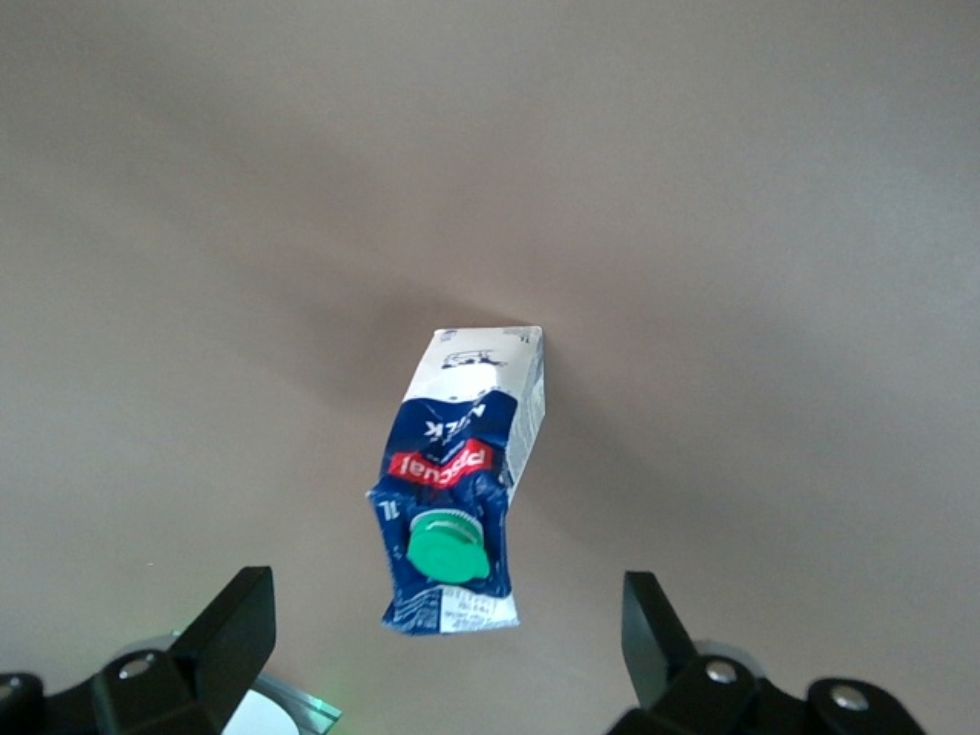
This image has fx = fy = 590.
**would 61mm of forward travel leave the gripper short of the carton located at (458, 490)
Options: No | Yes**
Yes

